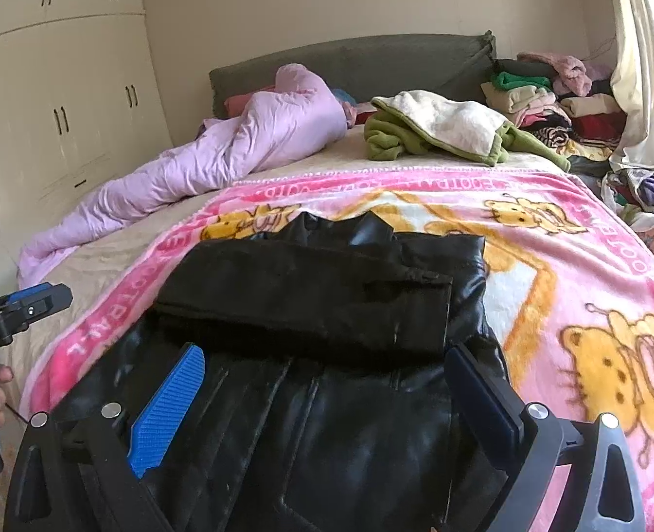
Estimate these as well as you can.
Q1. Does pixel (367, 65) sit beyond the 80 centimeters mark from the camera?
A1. yes

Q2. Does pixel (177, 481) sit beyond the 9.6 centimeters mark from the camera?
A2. yes

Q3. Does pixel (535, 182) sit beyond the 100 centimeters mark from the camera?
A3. no

